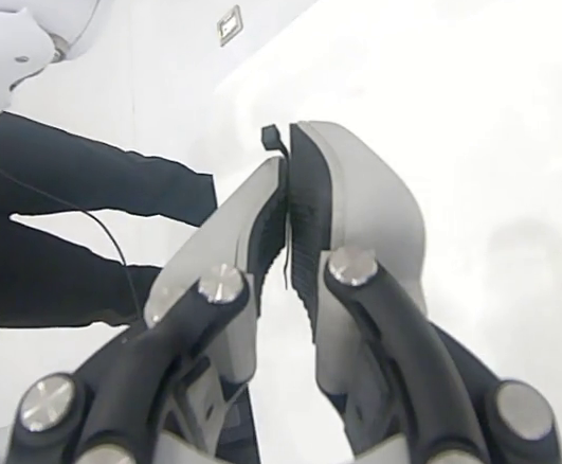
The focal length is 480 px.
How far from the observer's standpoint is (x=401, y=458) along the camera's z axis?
2.65 inches

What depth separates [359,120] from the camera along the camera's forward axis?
1.299 feet

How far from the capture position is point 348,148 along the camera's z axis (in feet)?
0.364

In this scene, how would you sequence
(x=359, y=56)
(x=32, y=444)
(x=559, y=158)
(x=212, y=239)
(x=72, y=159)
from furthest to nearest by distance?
(x=72, y=159) → (x=359, y=56) → (x=559, y=158) → (x=212, y=239) → (x=32, y=444)

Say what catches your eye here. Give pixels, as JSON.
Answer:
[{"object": "thin black plastic zip tie", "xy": [269, 141]}]

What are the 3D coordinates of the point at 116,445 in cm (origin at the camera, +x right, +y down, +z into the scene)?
(-2.1, 2.7, 6.7)

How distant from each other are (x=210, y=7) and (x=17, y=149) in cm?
119.9

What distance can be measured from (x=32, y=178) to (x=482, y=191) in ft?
2.478

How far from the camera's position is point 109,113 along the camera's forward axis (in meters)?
2.086

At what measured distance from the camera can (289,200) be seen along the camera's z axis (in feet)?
0.403

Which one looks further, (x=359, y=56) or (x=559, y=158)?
(x=359, y=56)

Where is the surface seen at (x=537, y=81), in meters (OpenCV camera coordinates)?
(0.174, -0.104, 0.305)

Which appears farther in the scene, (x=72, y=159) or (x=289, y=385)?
(x=72, y=159)

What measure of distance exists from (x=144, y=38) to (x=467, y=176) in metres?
2.005

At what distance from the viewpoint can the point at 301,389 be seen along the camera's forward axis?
40.9 centimetres

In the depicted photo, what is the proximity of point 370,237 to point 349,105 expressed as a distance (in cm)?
32.9

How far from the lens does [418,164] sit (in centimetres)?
35.6

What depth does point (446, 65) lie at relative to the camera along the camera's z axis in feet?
1.141
